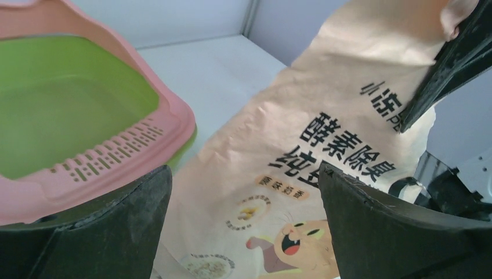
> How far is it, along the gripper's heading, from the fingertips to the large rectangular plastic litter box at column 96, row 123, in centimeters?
22.6 cm.
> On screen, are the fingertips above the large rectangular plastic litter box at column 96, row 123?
No.
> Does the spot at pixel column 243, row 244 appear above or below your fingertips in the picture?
Below.
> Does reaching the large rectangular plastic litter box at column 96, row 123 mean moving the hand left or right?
Left.
